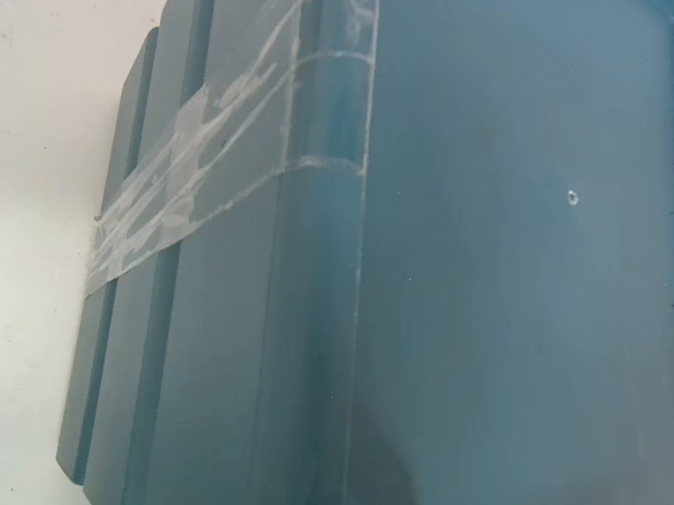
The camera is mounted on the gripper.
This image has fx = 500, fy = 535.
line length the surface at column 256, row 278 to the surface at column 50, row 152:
0.24 m.
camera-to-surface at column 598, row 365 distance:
0.15 m.
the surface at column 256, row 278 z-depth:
0.09 m.
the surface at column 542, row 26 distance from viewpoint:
0.16 m.
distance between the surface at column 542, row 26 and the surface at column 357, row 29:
0.08 m.
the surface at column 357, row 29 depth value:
0.11 m.
